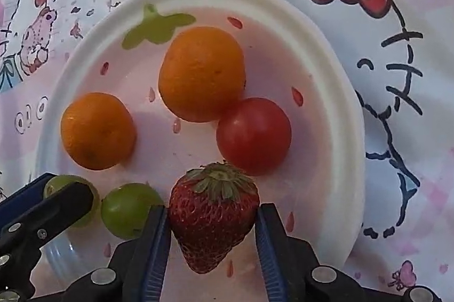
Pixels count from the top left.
(1) Set the gripper width for the strawberry: how wide is it, in inches?
Solution: Around 1.4 in
(2) Estimate how far from the lens the strawberry is. (Unit: inches)
Solution: Around 4.2 in
